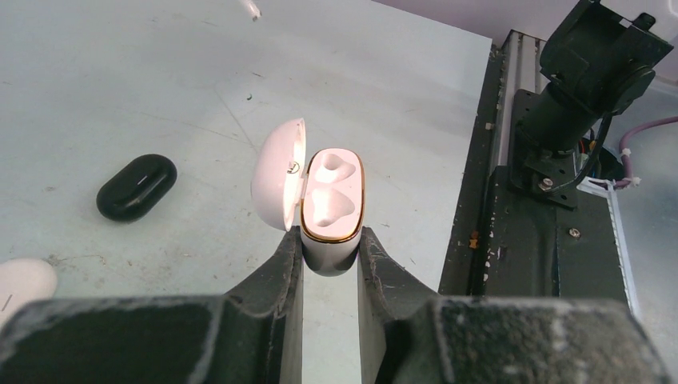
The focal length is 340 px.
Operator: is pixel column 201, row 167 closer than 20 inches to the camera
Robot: Yes.
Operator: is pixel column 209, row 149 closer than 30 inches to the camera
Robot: Yes.
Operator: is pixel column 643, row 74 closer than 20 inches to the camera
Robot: Yes.
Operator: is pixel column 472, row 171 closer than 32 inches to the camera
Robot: Yes.
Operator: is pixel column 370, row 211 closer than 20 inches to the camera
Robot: Yes.
